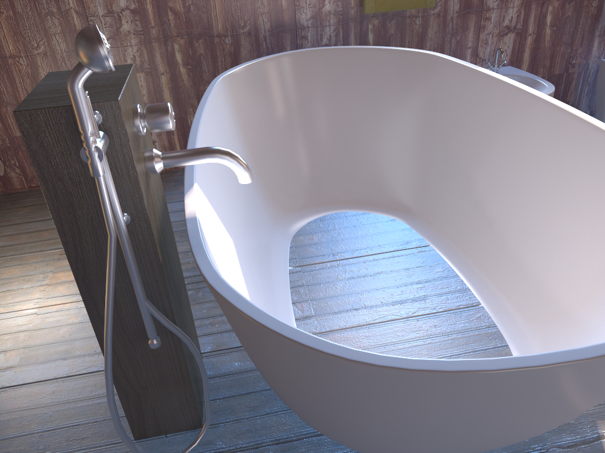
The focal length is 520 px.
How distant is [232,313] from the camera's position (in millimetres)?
956

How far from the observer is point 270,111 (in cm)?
236

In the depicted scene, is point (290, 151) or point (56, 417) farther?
point (290, 151)

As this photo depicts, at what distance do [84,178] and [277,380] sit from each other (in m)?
0.56

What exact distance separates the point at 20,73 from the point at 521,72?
2.60m

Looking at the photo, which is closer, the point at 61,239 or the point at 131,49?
the point at 61,239

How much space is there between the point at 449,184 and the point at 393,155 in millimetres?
351

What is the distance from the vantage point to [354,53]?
7.88ft

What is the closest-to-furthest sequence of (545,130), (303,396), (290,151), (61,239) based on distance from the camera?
(303,396), (61,239), (545,130), (290,151)

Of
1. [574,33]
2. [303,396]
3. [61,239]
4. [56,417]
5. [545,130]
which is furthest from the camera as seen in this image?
[574,33]

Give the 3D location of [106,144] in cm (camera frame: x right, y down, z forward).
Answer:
(-36, -15, 96)

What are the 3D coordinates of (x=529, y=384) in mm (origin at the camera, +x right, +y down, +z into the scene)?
(348, 242, 804)

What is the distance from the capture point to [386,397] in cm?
86

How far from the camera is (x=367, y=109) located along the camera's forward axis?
2436 millimetres

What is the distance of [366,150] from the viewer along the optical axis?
246cm

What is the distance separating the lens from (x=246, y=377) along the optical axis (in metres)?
1.62

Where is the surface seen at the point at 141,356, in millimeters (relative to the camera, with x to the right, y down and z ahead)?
(-401, 324, 1304)

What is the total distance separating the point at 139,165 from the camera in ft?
3.56

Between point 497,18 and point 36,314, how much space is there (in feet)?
8.68

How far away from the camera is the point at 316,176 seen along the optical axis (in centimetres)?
248

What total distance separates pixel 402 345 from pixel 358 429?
0.69 m

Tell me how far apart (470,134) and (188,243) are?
1.26m

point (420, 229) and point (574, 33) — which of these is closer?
point (420, 229)
